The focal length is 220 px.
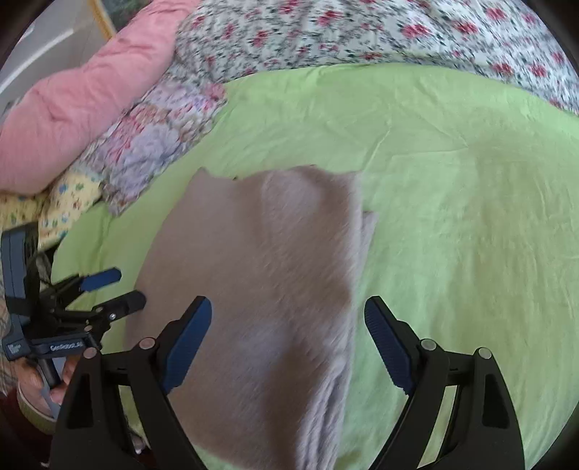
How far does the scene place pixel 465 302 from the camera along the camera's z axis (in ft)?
0.461

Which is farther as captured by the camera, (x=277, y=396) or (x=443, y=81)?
(x=443, y=81)

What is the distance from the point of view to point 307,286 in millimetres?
146

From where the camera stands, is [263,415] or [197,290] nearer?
[263,415]

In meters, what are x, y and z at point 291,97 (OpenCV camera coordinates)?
(0.010, -0.309, 0.417)

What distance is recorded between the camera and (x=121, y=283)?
0.961 ft

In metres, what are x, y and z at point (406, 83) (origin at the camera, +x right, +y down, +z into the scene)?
(0.221, -0.289, 0.295)

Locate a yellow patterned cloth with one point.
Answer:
(65, 202)

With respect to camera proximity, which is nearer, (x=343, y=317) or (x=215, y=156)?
(x=343, y=317)

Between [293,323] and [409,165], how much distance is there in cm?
23.9

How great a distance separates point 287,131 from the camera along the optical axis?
0.379 metres

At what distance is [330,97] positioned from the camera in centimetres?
37.5

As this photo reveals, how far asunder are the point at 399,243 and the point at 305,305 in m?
0.115

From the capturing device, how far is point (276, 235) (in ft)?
0.606

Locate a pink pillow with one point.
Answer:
(72, 108)

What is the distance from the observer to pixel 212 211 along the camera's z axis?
243mm

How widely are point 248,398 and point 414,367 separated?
0.107 metres

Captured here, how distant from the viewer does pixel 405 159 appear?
25.2 cm

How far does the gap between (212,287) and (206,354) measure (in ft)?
0.176
